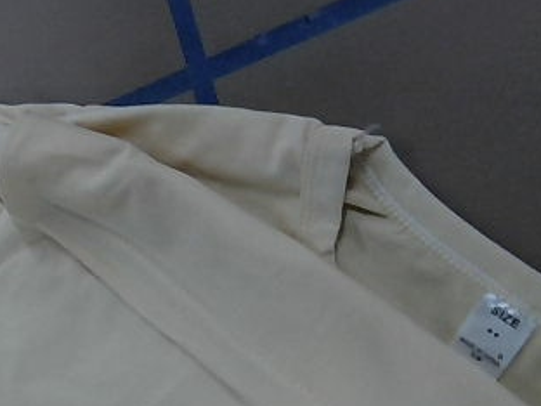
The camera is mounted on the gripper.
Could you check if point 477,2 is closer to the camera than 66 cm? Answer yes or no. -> Yes
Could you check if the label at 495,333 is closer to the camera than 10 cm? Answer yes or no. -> No
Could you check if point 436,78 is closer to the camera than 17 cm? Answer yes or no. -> No
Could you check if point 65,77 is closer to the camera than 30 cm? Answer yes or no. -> No
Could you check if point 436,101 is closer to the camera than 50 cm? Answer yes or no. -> Yes
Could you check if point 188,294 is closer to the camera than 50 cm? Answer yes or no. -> Yes
